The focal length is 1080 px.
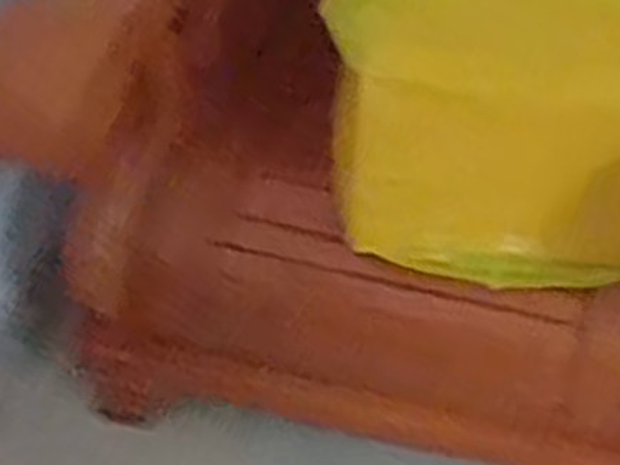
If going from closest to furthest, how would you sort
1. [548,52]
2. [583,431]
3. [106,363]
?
[548,52], [583,431], [106,363]

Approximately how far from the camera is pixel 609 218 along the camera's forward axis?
103.1cm

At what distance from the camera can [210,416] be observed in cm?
143.4

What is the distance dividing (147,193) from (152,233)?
46 millimetres

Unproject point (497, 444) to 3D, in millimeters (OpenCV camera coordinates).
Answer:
(206, 234, 1190)

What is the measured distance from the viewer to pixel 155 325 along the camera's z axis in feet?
4.16

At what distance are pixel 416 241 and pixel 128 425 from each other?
1.755 feet

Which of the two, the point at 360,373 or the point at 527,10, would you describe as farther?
the point at 360,373

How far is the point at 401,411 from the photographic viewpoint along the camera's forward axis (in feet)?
3.93

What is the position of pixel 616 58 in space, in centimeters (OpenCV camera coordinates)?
(29.1, -16.7, 100.0)

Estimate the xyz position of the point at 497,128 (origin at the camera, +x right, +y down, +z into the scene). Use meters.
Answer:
(0.175, -0.098, 1.007)

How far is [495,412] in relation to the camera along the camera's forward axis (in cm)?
116.6

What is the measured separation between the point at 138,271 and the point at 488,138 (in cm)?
43.2

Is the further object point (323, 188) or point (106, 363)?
point (106, 363)

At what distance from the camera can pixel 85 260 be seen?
4.105 ft

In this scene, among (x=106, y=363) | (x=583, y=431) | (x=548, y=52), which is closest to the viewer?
(x=548, y=52)

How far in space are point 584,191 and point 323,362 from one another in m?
0.35

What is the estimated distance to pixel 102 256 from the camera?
1.24 metres

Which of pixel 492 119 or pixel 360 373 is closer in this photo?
pixel 492 119

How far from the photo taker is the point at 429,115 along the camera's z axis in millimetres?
1002

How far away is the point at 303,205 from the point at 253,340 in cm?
16.7

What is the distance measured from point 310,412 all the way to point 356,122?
379 millimetres

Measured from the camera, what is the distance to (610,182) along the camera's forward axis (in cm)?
102.0
